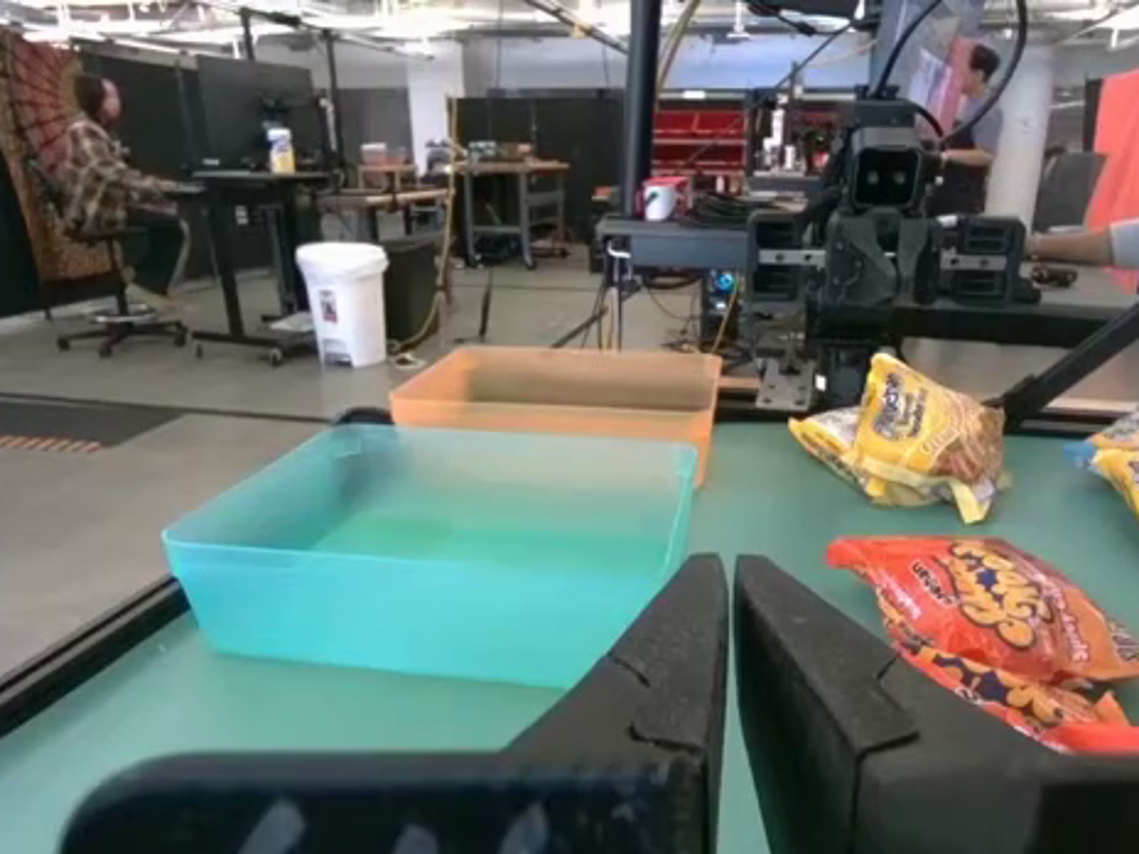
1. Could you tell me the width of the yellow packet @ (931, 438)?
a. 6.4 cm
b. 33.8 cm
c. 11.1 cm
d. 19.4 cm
c
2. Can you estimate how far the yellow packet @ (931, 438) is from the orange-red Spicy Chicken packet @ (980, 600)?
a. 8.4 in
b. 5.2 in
a
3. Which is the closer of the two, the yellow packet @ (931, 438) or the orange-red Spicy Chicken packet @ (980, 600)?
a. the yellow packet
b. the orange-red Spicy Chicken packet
b
